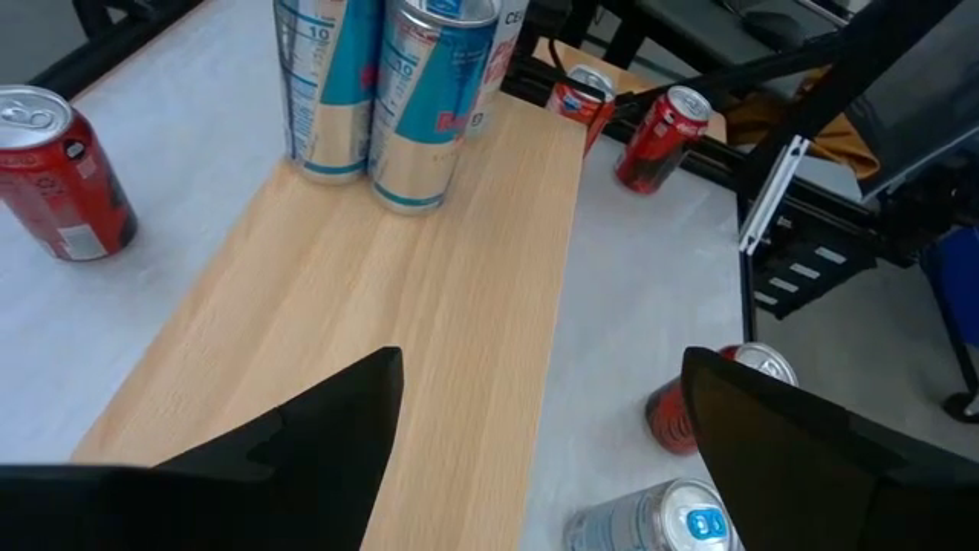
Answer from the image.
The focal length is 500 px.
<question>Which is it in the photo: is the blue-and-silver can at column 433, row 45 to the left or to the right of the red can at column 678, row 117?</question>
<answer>left</answer>
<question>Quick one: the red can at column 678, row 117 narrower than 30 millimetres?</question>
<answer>nope</answer>
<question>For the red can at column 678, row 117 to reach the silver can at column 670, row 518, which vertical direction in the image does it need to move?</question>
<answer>down</answer>
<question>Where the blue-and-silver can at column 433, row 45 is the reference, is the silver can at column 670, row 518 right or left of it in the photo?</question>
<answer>right</answer>
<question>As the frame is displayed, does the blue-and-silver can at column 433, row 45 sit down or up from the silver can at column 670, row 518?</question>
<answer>up</answer>
